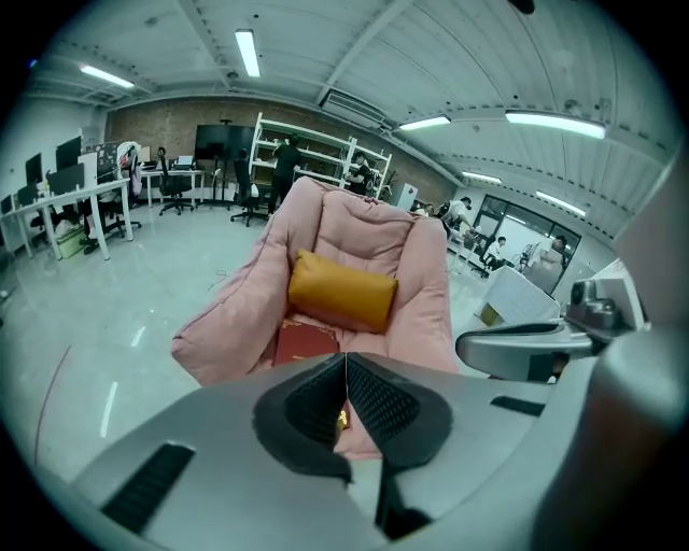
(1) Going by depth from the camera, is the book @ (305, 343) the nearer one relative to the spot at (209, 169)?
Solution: yes
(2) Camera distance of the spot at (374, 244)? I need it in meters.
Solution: approx. 0.616 meters
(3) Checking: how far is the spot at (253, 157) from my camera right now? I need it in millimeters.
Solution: approx. 2638 millimeters
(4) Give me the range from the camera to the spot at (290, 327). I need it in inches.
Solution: approx. 16.4 inches
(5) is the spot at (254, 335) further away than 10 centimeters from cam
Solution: yes
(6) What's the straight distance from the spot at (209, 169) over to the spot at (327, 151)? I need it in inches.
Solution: approx. 104.9 inches
